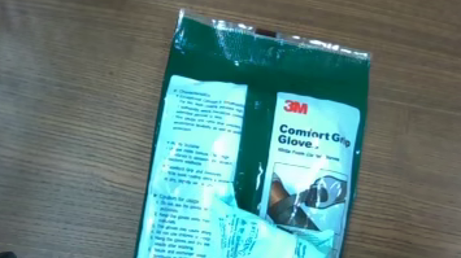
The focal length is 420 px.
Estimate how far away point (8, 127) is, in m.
0.26
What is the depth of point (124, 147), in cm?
27.1
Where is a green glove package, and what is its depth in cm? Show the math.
Pixel: (259, 139)
Edges: (148, 184), (345, 218)
Apparent size = sqrt((345 - 148)^2 + (218 - 184)^2) = 200 px
Real size: about 12.5 cm
Distance = focal length * real size / apparent size = 420 * 12.5 / 200 = 26.2 cm
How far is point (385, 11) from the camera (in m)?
0.31
